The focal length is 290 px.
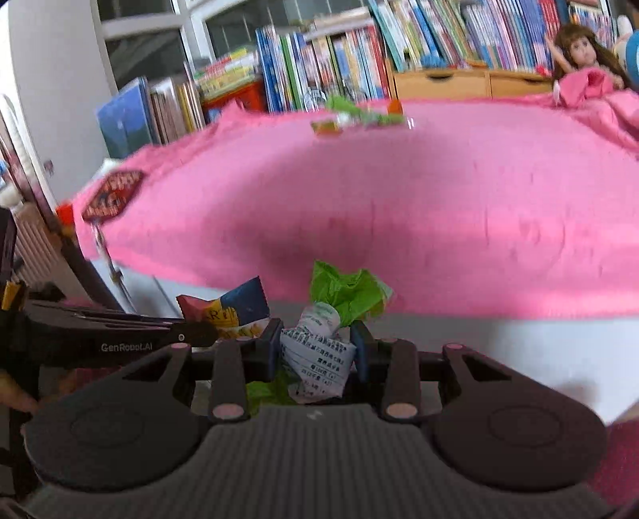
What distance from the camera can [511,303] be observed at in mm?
182

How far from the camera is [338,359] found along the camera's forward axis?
112 mm

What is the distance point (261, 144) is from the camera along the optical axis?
0.52 meters

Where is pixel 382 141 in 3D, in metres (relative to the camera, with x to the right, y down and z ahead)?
(0.090, -0.151, 0.374)

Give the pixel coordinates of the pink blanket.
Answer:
(399,208)

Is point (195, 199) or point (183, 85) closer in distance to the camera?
point (195, 199)

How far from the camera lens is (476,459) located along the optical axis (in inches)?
1.50

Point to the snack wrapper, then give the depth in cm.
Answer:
(236, 308), 22.4 cm

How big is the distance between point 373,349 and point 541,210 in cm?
16.9

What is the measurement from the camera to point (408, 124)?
0.42 m

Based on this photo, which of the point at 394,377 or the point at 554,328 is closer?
the point at 394,377

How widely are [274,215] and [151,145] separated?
53.4 centimetres

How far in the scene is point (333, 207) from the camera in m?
0.23

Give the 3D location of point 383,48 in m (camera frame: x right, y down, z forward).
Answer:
(0.173, -0.525, 0.615)

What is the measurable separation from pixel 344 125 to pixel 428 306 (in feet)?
1.10

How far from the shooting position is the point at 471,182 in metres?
0.22

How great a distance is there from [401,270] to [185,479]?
0.20m

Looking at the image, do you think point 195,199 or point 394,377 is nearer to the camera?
point 394,377

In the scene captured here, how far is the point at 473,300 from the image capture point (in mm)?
196
